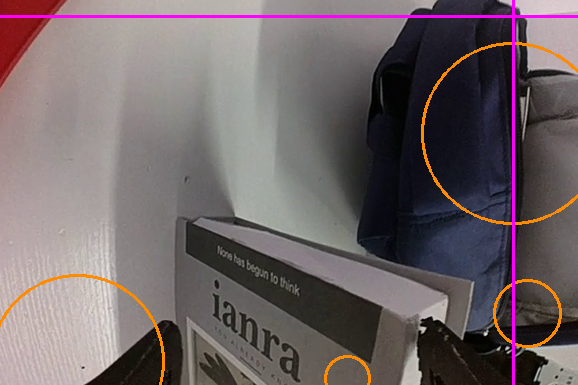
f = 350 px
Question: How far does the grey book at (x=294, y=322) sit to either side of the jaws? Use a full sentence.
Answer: The lateral move that lines the hand up with the grey book at (x=294, y=322) is 0.4 centimeters to the left.

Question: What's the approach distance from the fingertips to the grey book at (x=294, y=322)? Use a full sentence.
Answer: Only counting the approach direction, the grey book at (x=294, y=322) is forward of the fingertip plane by 1.9 centimeters.

